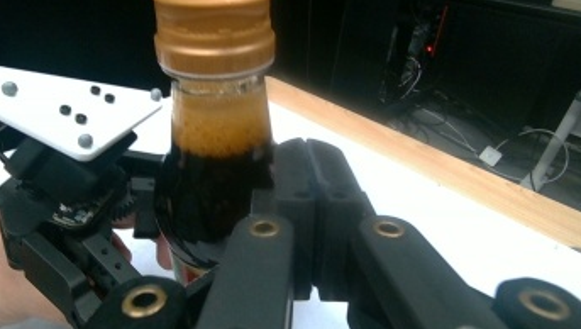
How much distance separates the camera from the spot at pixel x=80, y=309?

roughly 0.145 m

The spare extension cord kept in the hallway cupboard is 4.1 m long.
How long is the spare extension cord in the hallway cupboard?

The spare extension cord is 4.1 m long.

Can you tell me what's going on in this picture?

A bottle of dark liquid with a gold-coloured cap stands among black mechanical gripper parts, with a white surface edged in wood behind it.

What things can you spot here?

Bottle, black gripper parts, white plate with grey dots, white surface, wooden edge, cables

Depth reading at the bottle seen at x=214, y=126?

roughly 0.128 m

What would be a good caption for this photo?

A capped bottle of dark liquid beside a black robotic gripper.

